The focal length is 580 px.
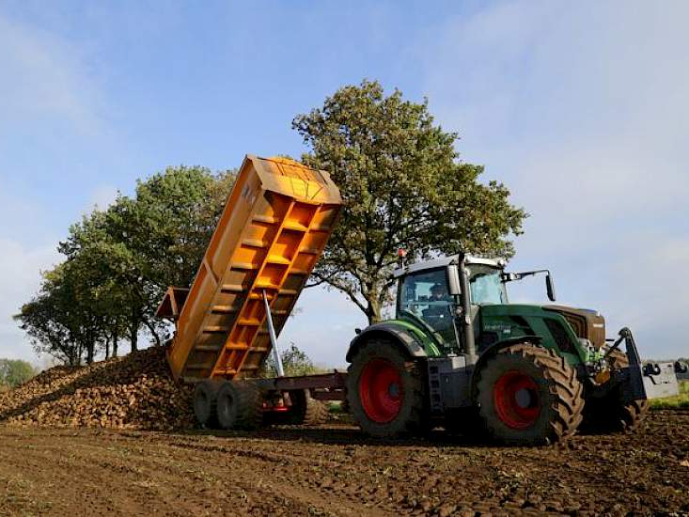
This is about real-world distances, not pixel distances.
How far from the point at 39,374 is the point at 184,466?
48.7ft

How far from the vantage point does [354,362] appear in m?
9.05

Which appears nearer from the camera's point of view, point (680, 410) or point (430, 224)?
point (680, 410)

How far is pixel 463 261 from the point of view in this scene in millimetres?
8214

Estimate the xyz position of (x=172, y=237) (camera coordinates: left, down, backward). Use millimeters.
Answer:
(7615, -942, -25429)

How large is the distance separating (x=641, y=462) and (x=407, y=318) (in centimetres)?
384

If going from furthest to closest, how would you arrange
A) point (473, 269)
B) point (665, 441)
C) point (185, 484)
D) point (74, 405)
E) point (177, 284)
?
point (177, 284), point (74, 405), point (473, 269), point (665, 441), point (185, 484)

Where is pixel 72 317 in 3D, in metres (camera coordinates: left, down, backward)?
(15.45, 3.33, -32.42)

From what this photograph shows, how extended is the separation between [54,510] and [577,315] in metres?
6.60

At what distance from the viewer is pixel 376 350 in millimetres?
8721

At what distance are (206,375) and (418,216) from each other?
7.90 meters

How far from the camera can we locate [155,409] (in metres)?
12.4

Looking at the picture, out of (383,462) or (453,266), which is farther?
(453,266)

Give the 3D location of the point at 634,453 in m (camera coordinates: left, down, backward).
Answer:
(-3.09, 2.08, -6.37)

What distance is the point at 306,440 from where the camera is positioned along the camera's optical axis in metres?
8.96

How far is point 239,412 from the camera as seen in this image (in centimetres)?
1063

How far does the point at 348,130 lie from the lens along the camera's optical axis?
680 inches

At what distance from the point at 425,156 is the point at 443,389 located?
10.00 m

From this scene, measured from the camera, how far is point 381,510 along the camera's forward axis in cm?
472

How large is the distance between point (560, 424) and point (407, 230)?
11.0m

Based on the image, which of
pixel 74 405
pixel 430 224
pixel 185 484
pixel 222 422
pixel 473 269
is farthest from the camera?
pixel 430 224

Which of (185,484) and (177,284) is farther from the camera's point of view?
(177,284)

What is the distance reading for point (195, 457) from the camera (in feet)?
24.8
